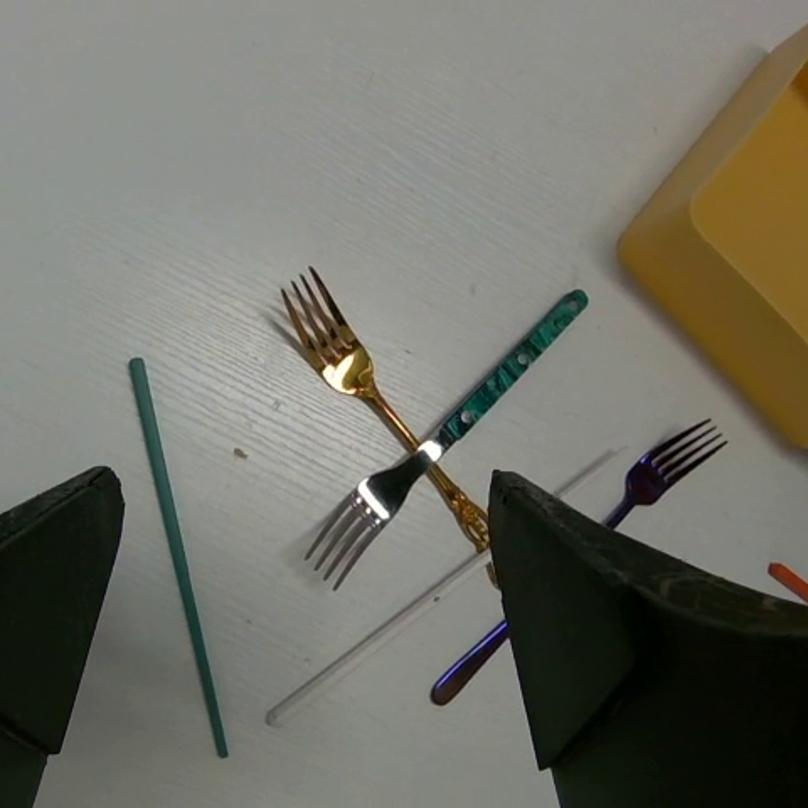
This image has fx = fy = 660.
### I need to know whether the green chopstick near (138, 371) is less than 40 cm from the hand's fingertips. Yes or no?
yes

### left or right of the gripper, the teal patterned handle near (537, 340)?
right

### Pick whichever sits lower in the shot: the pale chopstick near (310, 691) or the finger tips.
the pale chopstick near (310, 691)

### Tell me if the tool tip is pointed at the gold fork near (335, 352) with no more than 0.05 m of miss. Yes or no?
no

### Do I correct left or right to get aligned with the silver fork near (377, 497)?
right

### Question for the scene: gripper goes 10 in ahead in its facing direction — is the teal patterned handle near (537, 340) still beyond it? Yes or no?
no

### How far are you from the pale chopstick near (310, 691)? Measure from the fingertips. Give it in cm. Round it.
20

